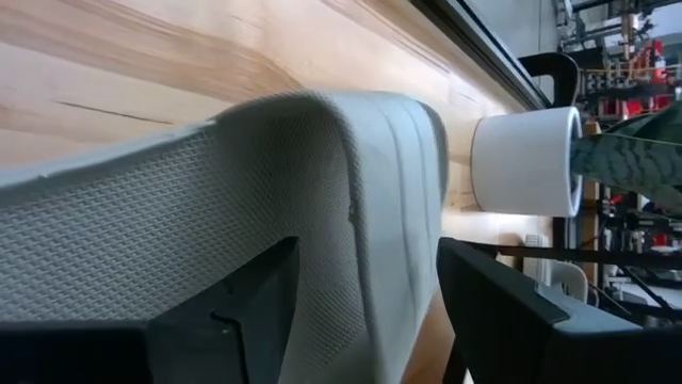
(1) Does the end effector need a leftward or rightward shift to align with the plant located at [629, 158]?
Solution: right
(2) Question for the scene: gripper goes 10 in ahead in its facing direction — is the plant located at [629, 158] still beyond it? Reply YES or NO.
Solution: NO
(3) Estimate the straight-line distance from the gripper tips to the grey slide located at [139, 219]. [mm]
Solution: 69 mm
